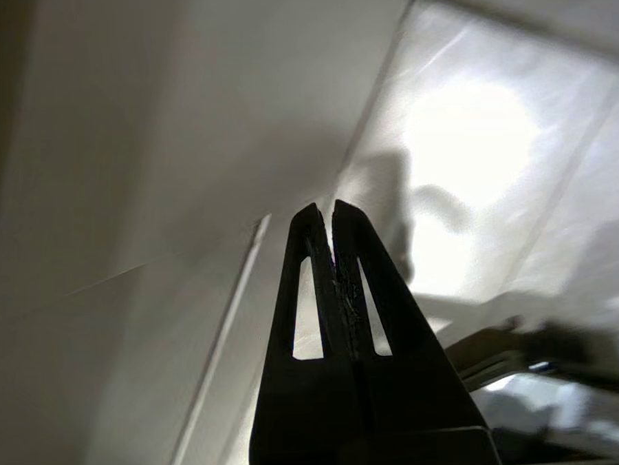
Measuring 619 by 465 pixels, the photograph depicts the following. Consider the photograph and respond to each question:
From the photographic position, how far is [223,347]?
56.4 centimetres

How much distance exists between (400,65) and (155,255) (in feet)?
2.35

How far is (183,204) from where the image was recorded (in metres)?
0.32

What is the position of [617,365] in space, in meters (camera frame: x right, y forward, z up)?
(0.597, 0.862, -0.258)

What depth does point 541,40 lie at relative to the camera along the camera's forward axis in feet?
2.63

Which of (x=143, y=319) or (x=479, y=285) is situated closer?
(x=143, y=319)

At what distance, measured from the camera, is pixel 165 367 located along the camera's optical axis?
430 mm

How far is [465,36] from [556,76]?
178 millimetres

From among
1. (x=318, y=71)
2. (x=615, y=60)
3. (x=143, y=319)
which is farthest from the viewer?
(x=615, y=60)

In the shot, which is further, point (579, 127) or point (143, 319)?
point (579, 127)

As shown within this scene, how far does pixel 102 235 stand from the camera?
0.807 feet

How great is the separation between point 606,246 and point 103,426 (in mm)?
875

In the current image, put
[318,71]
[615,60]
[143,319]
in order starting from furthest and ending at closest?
[615,60], [318,71], [143,319]

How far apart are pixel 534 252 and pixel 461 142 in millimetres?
257

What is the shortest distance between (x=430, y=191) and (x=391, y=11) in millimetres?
355

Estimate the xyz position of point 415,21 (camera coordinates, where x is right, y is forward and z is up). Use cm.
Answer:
(19.9, 85.4, 40.1)

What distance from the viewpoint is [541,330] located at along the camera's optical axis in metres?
0.90

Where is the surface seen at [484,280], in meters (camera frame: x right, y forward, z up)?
(0.355, 0.912, -0.096)

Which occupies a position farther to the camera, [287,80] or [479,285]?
[479,285]

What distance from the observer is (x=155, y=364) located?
405 millimetres

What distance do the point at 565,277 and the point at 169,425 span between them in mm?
758

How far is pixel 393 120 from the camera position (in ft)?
2.95

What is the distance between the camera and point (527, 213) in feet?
2.83
